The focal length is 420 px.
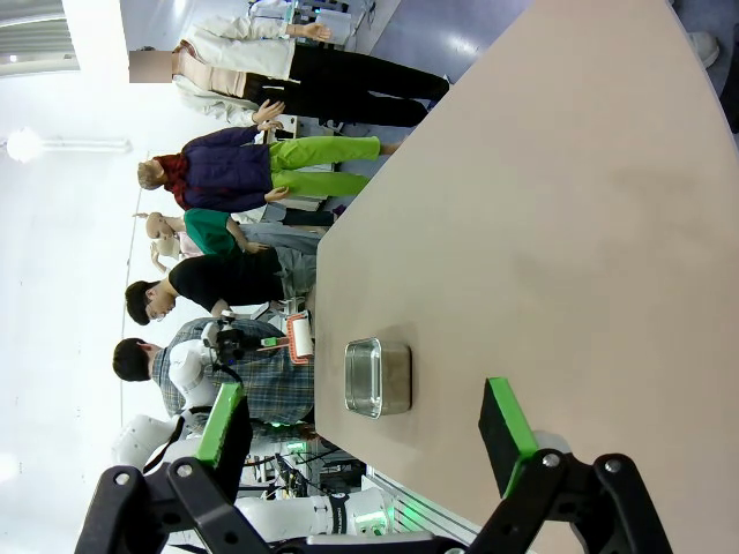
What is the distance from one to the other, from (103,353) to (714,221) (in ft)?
17.387

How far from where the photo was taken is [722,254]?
21.0cm

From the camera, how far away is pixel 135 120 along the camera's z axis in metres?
4.659

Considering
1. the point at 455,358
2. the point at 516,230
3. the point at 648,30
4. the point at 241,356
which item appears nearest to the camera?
the point at 648,30

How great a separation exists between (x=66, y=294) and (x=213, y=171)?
3270 millimetres

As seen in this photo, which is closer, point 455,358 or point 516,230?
point 516,230

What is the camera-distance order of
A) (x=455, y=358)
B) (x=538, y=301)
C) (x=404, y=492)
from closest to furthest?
(x=538, y=301) < (x=455, y=358) < (x=404, y=492)

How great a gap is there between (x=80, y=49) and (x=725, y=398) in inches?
216.65

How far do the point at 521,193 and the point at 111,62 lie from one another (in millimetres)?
5340

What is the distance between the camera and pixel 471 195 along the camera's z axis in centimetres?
51.6

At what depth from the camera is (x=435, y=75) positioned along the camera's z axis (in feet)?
7.142

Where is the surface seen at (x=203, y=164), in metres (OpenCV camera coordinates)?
(-1.047, -0.751, 2.409)

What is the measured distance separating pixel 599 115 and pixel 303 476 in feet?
6.932

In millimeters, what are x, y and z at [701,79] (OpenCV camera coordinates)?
(245, -152, 212)

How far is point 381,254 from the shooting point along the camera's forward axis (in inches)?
31.48

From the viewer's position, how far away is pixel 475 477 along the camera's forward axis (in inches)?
17.84

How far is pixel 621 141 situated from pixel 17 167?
6266 mm

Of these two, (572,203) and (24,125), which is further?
(24,125)

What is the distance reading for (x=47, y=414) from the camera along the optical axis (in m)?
3.784

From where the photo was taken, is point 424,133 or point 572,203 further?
point 424,133

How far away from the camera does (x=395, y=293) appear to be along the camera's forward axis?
28.48 inches

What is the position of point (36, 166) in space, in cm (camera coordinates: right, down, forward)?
(-438.5, -154.2, 407.0)

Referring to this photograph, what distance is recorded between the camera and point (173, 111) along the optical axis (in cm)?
485.1
